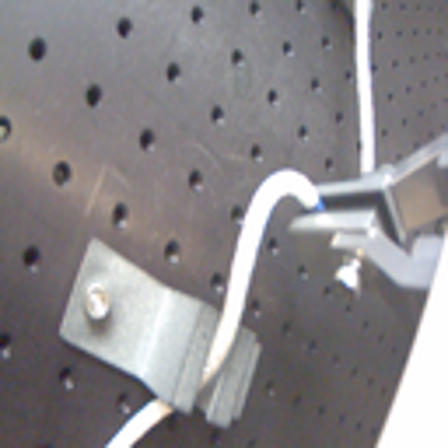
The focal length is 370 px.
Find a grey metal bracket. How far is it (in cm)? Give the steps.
Pixel: (120, 316)
Endpoints: (76, 289), (245, 388)
Size in the image = √((245 - 76)² + (388 - 289)²) = 196 px
Physical size ≈ 6.6 cm
Distance from the camera = focal length × physical size / size in the image = 370 × 6.6 / 196 = 12.5 cm
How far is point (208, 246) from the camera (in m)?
0.15
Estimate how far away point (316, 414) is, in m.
0.20
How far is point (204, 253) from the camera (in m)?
0.15
